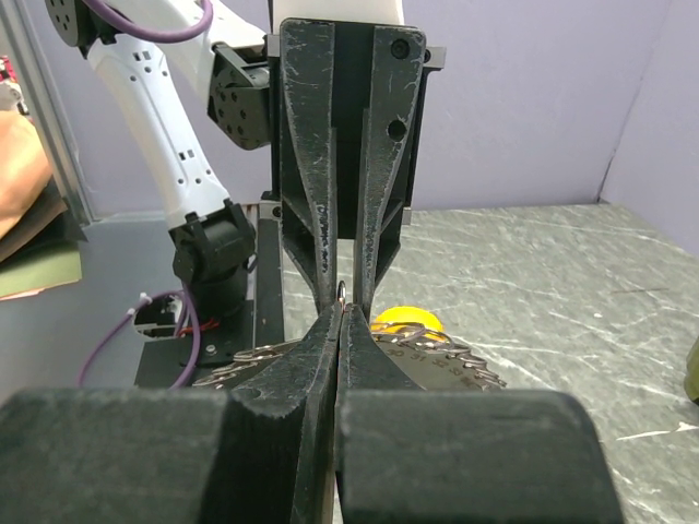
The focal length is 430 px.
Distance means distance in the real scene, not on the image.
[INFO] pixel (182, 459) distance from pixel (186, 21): 37.0 centimetres
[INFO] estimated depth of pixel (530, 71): 75.9 centimetres
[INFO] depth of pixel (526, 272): 67.9 centimetres
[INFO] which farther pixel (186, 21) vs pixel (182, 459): pixel (186, 21)
